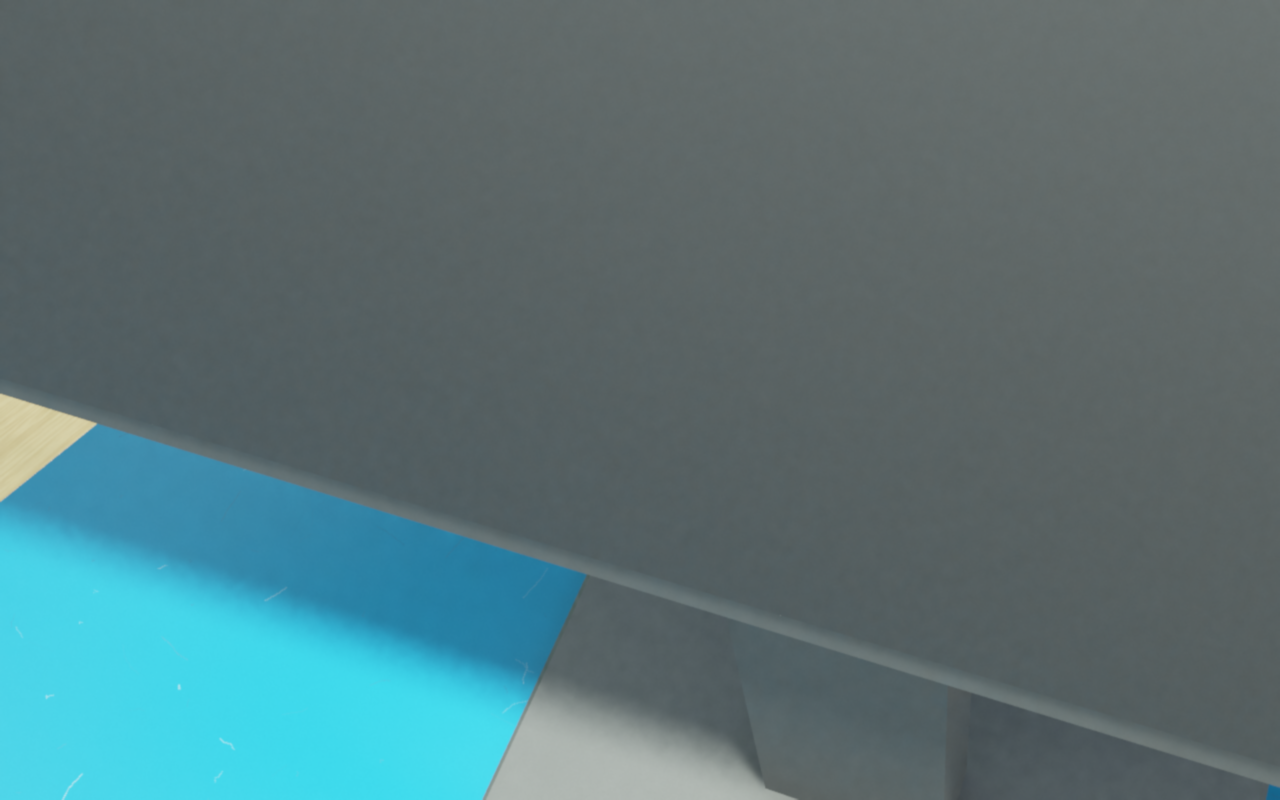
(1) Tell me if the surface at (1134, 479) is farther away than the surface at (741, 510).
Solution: no
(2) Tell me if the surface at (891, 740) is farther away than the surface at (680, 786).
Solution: no
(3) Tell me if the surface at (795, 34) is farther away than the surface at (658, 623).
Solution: no
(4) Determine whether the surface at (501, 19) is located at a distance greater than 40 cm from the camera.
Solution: no
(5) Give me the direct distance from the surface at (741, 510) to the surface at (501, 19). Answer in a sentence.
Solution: The surface at (741, 510) and the surface at (501, 19) are 12.6 cm apart.
